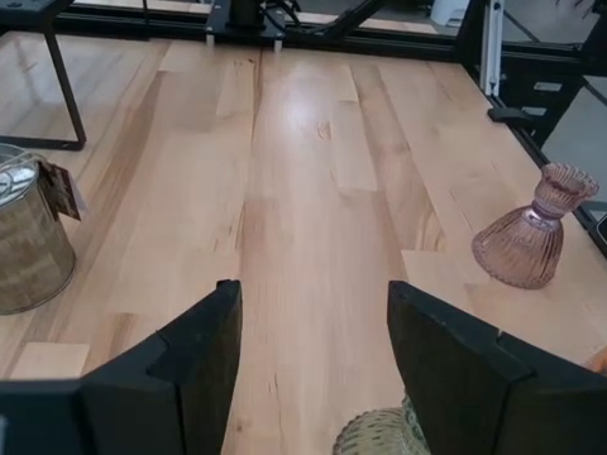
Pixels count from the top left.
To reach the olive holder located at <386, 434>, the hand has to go right.
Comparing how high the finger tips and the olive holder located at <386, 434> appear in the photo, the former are higher.
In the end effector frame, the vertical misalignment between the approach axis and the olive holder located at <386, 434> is 0.133 m down.
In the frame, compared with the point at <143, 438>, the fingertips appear higher.
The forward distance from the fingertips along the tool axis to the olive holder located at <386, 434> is 0.084 m.
